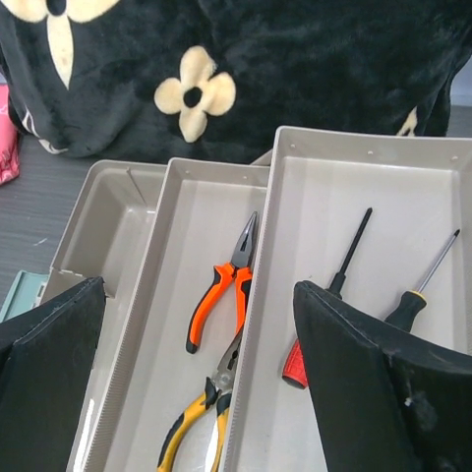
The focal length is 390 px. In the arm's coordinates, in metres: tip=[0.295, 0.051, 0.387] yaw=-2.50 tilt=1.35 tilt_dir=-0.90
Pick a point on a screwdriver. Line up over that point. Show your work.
Screwdriver: pixel (412, 302)
Spot straight below the gripper: (250, 389)
Gap right in the image ≈ 0.135 m
Gap up in the image ≈ 0.037 m
Image right, in the arm's axes = (cos(yaw), sin(yaw)) = (cos(-2.50), sin(-2.50)) = (-0.801, -0.598)
Image up, in the arm's axes = (-sin(yaw), cos(yaw)) = (0.598, -0.801)
Move = gap right × image right + gap up × image up = 0.135 × (-0.801, -0.598) + 0.037 × (0.598, -0.801) = (-0.086, -0.110) m
Target = tip + move = (0.295, 0.051) + (-0.086, -0.110) = (0.209, -0.059) m
Length of the move = √((-0.086)² + (-0.110)²) = 0.140 m
Lined up to begin with (within 0.02 m)? 0.140 ≥ 0.02, so no
